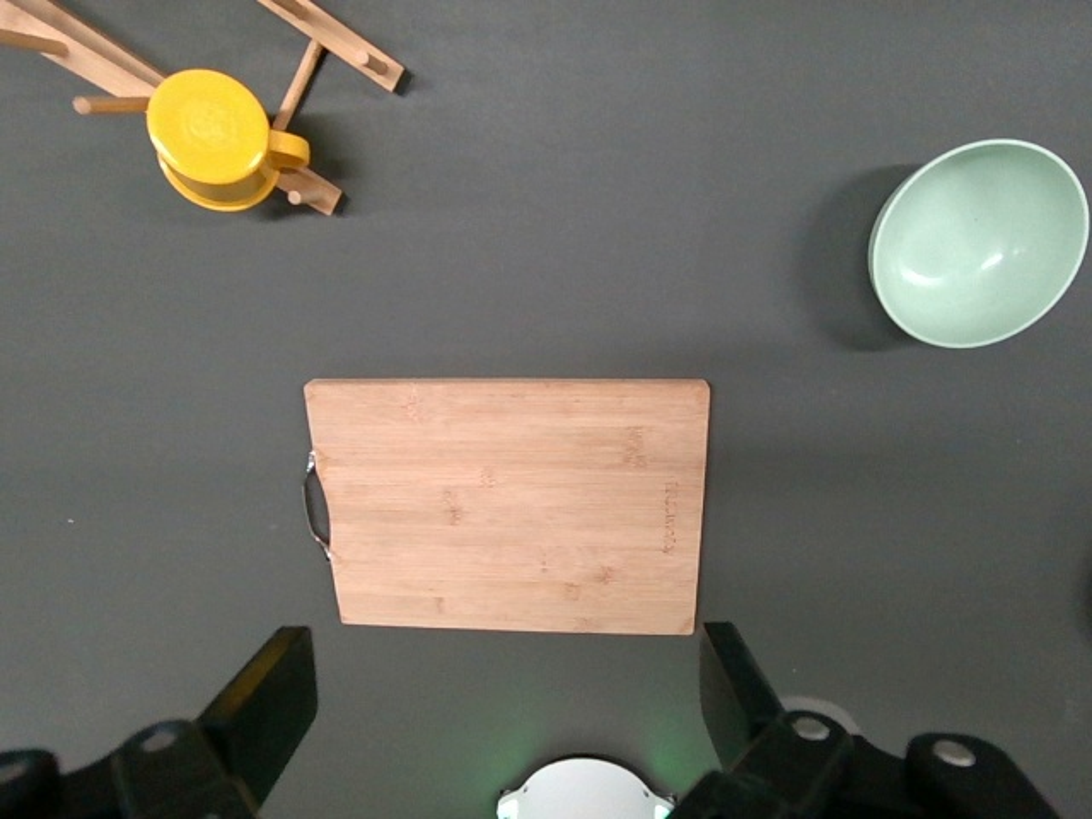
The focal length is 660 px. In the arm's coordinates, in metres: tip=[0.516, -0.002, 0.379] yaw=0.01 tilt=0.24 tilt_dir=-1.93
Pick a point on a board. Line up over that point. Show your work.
Board: at (495, 504)
Spot straight below the gripper: (579, 344)
Error right in the image: about -0.072 m
Error up in the image: about -0.137 m
Image right, in the arm's axes = (cos(yaw), sin(yaw)) = (cos(0.01), sin(0.01)) = (1.000, 0.010)
Image up, in the arm's axes = (-sin(yaw), cos(yaw)) = (-0.010, 1.000)
Move = error right * image right + error up * image up = -0.072 * (1.000, 0.010) + (-0.137) * (-0.010, 1.000) = (-0.071, -0.138) m
Target = tip + move = (0.516, -0.002) + (-0.071, -0.138) = (0.445, -0.140) m
Distance to move = sqrt((-0.071)^2 + (-0.138)^2) = 0.155 m
Lined up to begin with (within 0.02 m)? 0.155 >= 0.02, so no
